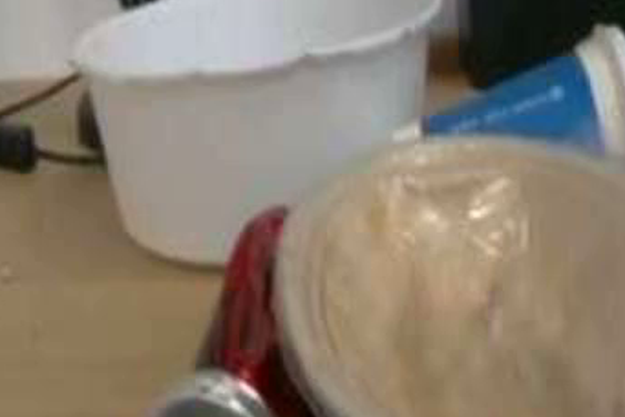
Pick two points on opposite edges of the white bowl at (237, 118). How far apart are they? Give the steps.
True span ≈ 18.0 cm
Opposite edges: (105, 156), (425, 65)
Span in the image = √((425 - 105)² + (156 - 65)²) = 333 px
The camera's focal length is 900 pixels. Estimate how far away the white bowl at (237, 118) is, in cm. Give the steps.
Distance from the camera = focal length · true span / span in the image = 900 · 18.0 / 333 = 48.6 cm
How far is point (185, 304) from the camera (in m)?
0.461
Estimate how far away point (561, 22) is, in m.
0.692
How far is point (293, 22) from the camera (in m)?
0.632
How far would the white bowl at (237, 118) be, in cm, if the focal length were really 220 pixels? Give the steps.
Distance from the camera = focal length · true span / span in the image = 220 · 18.0 / 333 = 11.9 cm
